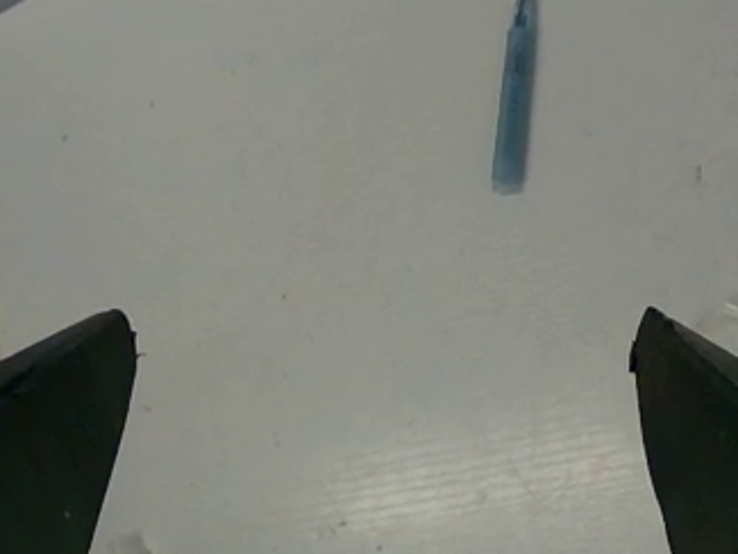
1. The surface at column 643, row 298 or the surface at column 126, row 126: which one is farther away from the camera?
The surface at column 126, row 126.
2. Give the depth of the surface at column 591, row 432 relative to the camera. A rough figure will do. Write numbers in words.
Thirty-six centimetres.
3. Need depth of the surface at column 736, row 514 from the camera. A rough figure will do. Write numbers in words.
Ten centimetres.
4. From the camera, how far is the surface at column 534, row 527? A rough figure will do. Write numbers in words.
Thirty-six centimetres.
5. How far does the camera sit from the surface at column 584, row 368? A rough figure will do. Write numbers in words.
Thirty-seven centimetres.
